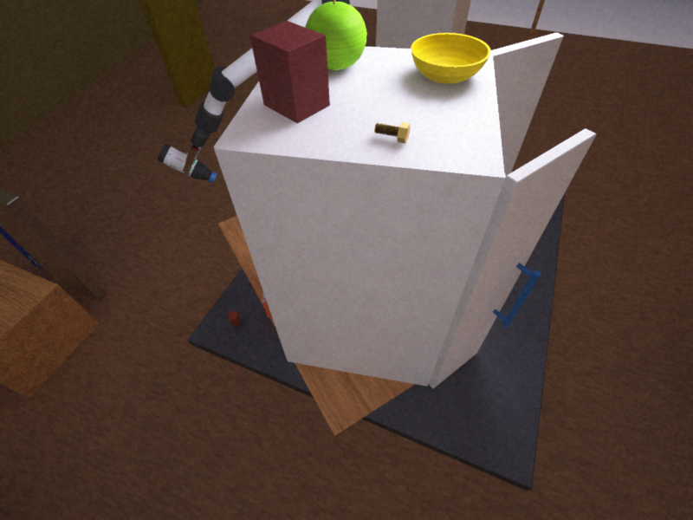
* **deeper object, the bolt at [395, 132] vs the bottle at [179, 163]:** The bottle.
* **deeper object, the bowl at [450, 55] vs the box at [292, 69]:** The bowl.
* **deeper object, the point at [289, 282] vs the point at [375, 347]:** The point at [375, 347].
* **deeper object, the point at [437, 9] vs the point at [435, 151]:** The point at [437, 9].
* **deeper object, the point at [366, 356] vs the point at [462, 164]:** The point at [366, 356].
